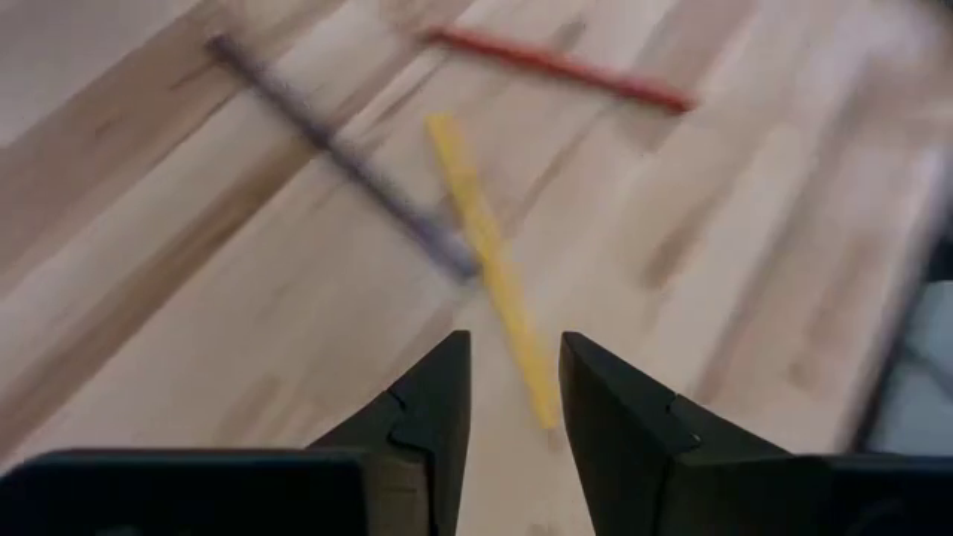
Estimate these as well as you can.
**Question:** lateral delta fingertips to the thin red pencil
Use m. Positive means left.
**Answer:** -0.019

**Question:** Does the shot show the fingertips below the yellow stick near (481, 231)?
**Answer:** Yes

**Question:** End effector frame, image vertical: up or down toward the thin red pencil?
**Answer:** up

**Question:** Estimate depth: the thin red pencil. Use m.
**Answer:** 0.268

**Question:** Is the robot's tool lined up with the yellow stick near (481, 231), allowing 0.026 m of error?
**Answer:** Yes

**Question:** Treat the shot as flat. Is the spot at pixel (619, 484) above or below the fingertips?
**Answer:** Below

